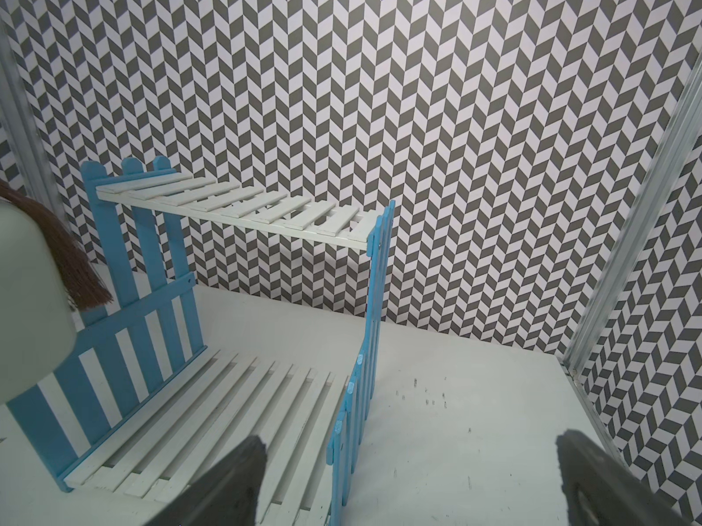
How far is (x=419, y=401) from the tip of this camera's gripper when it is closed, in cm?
42.9

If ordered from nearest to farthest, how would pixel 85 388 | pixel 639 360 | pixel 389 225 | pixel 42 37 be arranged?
pixel 389 225
pixel 85 388
pixel 639 360
pixel 42 37

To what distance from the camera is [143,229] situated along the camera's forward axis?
40.7cm

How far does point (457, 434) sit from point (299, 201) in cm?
38.7

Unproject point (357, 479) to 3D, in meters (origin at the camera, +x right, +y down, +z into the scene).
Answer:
(0.010, 0.254, 0.362)

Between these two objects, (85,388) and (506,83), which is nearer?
(85,388)

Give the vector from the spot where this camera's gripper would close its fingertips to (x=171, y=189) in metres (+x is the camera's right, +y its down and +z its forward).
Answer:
(-0.204, -0.126, 0.251)

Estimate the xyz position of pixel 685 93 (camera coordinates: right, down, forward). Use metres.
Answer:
(0.501, -0.239, 0.385)

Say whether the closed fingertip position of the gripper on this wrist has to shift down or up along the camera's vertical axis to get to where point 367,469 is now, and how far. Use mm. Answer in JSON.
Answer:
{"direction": "down", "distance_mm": 197}

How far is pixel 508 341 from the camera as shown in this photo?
61.4 cm

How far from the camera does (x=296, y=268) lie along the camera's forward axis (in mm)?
669

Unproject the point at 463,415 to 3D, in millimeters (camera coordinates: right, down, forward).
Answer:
(185, 234, 454)

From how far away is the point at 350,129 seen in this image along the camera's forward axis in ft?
1.767

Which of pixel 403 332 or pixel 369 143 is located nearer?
pixel 369 143

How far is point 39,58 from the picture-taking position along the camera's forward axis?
634 millimetres

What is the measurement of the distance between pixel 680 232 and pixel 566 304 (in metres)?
0.218

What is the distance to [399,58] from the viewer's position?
481mm

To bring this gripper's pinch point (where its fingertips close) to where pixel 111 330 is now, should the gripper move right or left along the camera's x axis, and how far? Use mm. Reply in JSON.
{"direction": "left", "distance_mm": 288}

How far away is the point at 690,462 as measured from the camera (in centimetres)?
30.9

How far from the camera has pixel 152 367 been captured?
427 mm

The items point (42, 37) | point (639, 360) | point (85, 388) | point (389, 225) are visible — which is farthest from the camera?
point (42, 37)

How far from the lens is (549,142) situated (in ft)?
1.529

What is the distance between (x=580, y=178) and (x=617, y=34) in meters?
0.193

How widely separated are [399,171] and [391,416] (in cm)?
39.4

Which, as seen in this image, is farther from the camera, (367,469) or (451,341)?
(451,341)

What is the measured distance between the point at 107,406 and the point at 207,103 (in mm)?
480

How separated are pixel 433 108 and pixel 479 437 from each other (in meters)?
0.503
